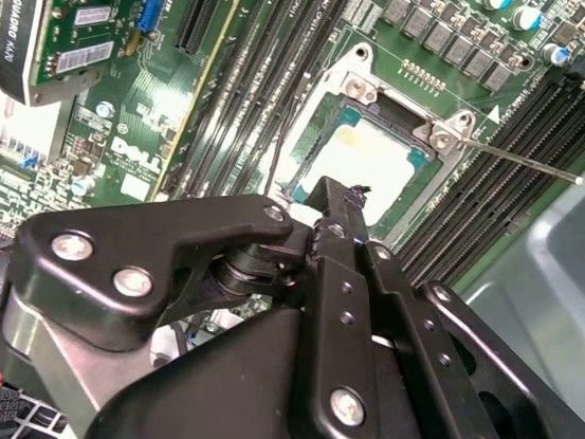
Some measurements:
the point at (324, 376) depth value - 6.5 centimeters
farther of the point at (93, 171) and the point at (324, 17) - the point at (93, 171)
the cpu at (368, 159) vs the point at (273, 259) depth delta - 8.4 centimeters
the point at (468, 258) z-depth - 22.0 centimeters
